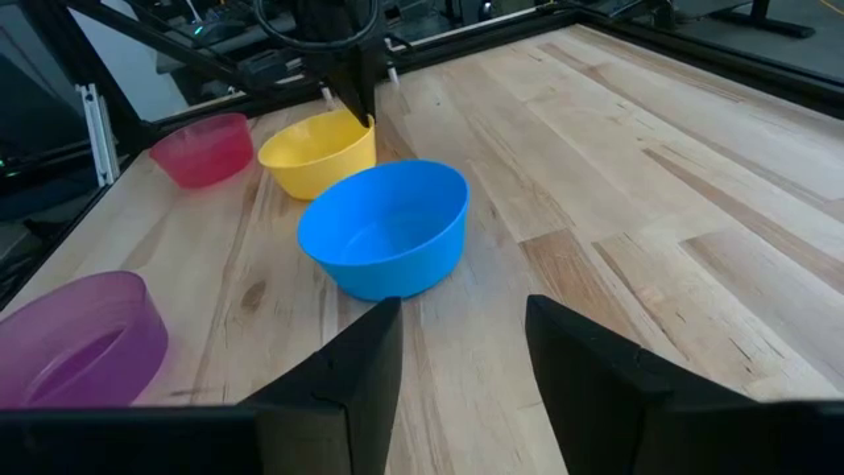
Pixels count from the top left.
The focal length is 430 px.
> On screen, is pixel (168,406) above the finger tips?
no
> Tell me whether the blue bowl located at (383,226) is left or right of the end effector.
left
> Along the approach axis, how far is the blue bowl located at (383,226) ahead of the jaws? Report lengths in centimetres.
around 23.7cm
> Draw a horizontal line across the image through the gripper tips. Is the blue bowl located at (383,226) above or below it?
above
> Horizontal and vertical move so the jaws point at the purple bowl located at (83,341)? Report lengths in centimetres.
left 26.9cm and down 12.7cm
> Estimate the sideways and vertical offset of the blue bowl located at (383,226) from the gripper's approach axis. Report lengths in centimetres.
left 4.9cm and down 5.8cm
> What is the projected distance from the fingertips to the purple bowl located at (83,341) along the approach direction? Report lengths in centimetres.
around 17.4cm
